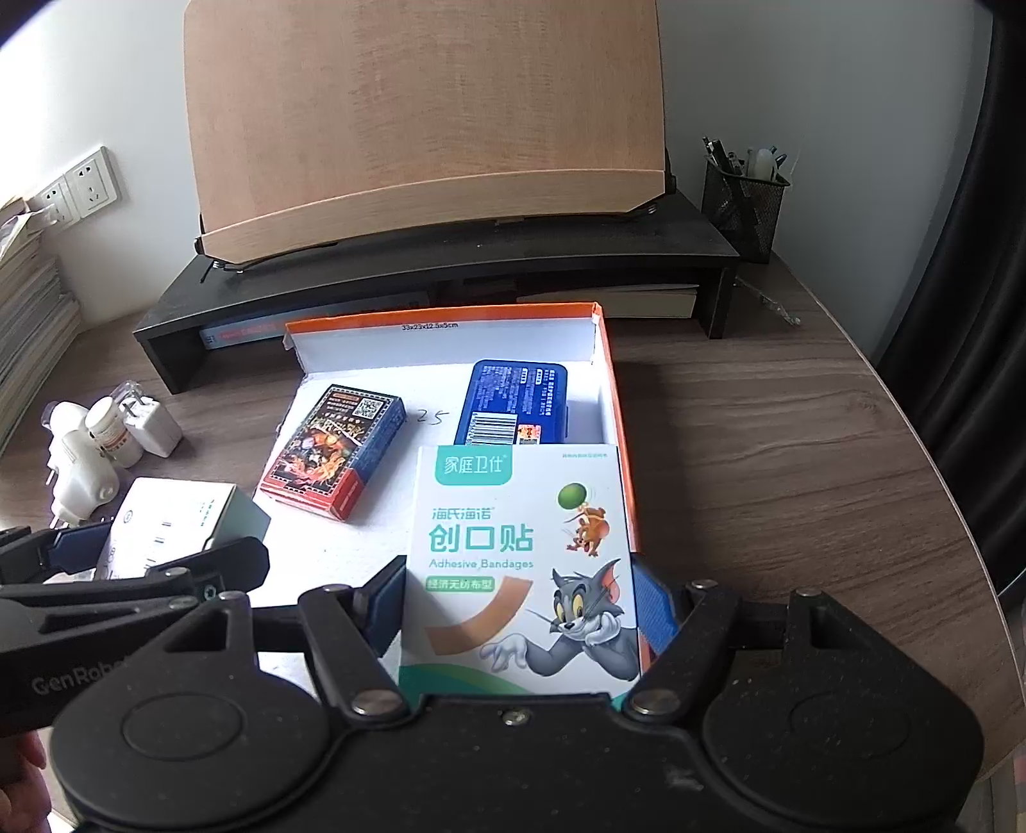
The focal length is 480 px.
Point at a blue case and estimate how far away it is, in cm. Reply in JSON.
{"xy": [514, 403], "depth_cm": 26.6}
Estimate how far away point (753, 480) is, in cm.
26.4
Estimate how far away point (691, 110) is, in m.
0.384
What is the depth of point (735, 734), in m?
0.046
